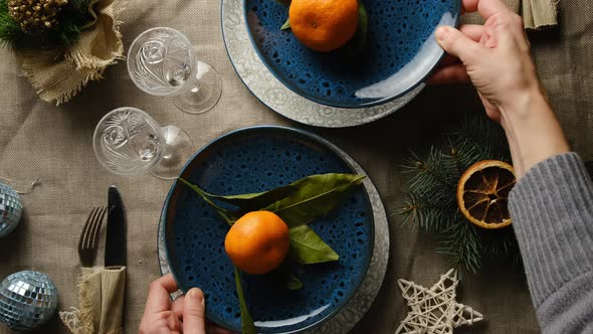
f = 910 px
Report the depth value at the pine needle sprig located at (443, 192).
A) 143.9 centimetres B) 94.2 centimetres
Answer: B
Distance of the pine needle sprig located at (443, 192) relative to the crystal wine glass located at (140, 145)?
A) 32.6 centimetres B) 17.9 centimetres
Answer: A
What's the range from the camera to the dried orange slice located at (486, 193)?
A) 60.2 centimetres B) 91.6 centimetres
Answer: B
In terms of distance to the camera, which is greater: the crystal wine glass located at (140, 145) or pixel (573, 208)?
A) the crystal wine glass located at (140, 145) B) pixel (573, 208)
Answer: A
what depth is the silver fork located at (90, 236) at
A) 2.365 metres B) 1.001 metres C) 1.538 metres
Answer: B
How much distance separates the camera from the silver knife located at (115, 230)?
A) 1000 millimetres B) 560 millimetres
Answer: A
